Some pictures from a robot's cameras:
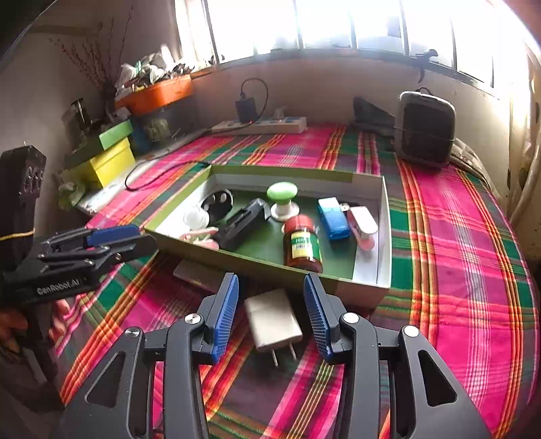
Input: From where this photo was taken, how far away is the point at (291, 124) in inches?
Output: 17.6 inches.
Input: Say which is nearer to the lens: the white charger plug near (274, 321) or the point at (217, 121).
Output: The white charger plug near (274, 321) is nearer.
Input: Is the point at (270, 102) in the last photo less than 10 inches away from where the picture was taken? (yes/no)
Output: No.
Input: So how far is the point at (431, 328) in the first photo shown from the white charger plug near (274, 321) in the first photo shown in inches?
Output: 5.1 inches or so.
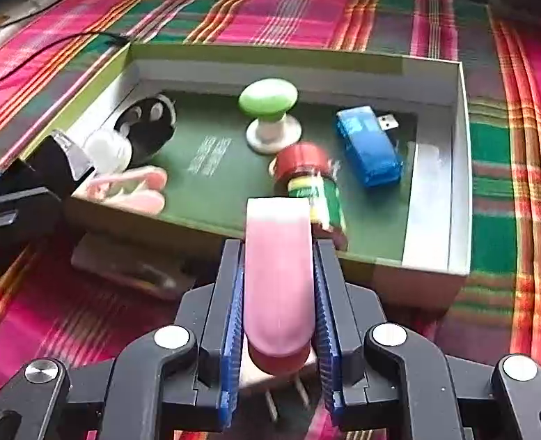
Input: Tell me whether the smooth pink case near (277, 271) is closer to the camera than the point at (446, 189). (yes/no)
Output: Yes.
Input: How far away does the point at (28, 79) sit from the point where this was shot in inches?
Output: 13.9 inches from the camera.
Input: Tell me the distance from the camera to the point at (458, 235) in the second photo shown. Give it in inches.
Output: Roughly 7.2 inches from the viewpoint.
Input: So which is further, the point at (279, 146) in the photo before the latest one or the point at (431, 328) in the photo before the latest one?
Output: Probably the point at (279, 146) in the photo before the latest one.
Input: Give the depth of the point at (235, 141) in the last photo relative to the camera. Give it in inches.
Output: Approximately 10.3 inches.
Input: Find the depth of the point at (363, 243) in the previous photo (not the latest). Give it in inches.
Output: About 7.1 inches.
